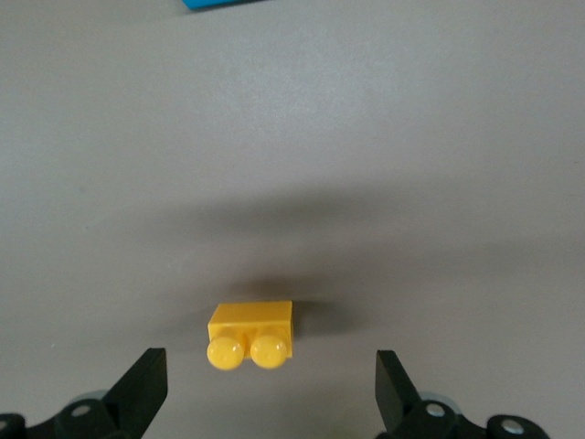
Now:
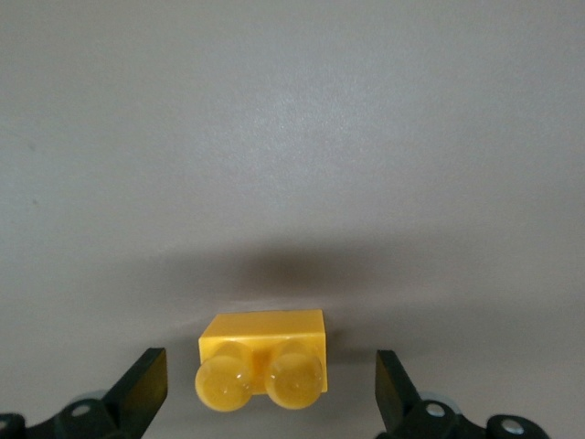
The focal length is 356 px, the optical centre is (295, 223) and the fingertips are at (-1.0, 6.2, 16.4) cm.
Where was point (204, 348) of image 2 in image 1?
[211, 330]
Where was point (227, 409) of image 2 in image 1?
[228, 368]
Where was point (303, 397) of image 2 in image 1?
[273, 361]
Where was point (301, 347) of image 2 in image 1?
[274, 330]
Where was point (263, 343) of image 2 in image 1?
[250, 327]
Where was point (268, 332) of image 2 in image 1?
[254, 319]
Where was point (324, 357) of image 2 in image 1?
[290, 336]
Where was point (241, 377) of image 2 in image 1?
[235, 349]
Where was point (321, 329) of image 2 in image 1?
[288, 318]
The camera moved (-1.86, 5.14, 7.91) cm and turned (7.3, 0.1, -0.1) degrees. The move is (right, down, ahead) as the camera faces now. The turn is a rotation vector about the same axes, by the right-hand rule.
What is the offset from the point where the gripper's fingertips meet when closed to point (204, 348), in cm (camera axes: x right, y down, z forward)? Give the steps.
In image 1: (211, 330)
Lens distortion: small
Without the rotation = (211, 330) rotated by (-7.3, -0.1, 0.1) degrees = (206, 382)
Disparity in y = 382 - 348 = 34 px
Pixels from centre = 382 - 223 = 159 px
Depth = (focal length × move down - pixels from centre × move ahead) / disparity = (356 × 5.14 - 159 × 7.91) / 34 = (1829.84 - 1257.69) / 34 = 572.15 / 34 = 16.8 cm
Right of the camera = (x - centre x) × depth / focal length = (204 - 295) × 16.8 / 356 = -4.3 cm
Down from the camera = (y - centre y) × depth / focal length = (348 - 223) × 16.8 / 356 = 5.9 cm
From the fingertips = (right, down, depth) - fingertips = (-4.3, 5.9, 16.8) - (-1.0, 6.2, 16.4) = (-3.3, -0.3, 0.4) cm
Between the fingers? maybe
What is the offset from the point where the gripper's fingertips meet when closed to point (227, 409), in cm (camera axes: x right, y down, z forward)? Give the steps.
In image 1: (228, 368)
Lens distortion: small
Without the rotation = (228, 368) rotated by (-7.3, -0.1, 0.1) degrees = (223, 424)
Disparity in y = 424 - 409 = 15 px
Pixels from centre = 424 - 223 = 201 px
Depth = (focal length × move down - pixels from centre × move ahead) / disparity = (356 × 5.14 - 201 × 7.91) / 15 = (1829.84 - 1589.91) / 15 = 239.93 / 15 = 16.0 cm
Right of the camera = (x - centre x) × depth / focal length = (227 - 295) × 16.0 / 356 = -3.1 cm
Down from the camera = (y - centre y) × depth / focal length = (409 - 223) × 16.0 / 356 = 8.4 cm
From the fingertips = (right, down, depth) - fingertips = (-3.1, 8.4, 16.0) - (-1.0, 6.2, 16.4) = (-2.1, 2.2, -0.4) cm
Between the fingers? no
